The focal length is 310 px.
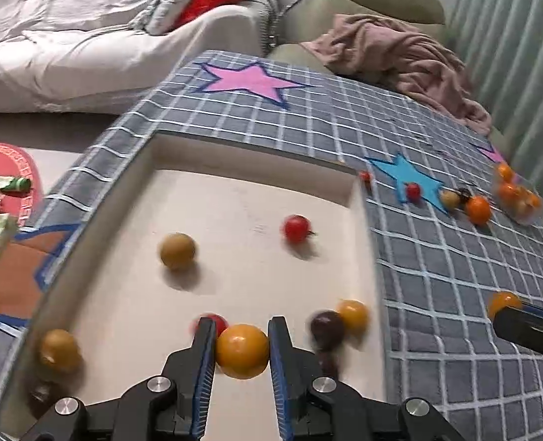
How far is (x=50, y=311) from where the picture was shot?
14.2cm

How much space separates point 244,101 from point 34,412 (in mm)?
450

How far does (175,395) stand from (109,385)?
108 millimetres

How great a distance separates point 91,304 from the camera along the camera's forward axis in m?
0.174

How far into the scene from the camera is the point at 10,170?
1.679 feet

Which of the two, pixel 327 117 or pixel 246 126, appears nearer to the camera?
pixel 246 126

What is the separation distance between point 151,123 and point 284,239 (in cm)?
23.6

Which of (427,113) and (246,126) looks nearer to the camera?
(246,126)

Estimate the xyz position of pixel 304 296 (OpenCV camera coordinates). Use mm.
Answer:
(24, 55, 216)

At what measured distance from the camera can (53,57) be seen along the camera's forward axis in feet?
2.975

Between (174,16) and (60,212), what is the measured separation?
1101 millimetres

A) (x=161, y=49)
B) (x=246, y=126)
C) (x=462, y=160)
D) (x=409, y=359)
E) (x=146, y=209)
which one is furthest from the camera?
(x=161, y=49)

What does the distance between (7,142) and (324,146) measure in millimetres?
1603

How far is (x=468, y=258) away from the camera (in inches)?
11.67

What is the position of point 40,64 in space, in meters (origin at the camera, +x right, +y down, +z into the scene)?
(-0.959, -0.708, 0.906)

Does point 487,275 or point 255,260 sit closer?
point 255,260

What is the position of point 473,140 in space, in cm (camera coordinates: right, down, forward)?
(49.5, -20.3, 61.0)

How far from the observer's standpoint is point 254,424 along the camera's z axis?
0.146m

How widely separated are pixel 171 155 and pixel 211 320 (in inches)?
8.80

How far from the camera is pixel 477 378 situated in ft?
0.631

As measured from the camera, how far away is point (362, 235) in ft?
0.812

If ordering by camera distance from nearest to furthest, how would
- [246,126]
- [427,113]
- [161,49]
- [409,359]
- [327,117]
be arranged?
1. [409,359]
2. [246,126]
3. [327,117]
4. [427,113]
5. [161,49]

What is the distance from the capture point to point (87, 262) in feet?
0.609
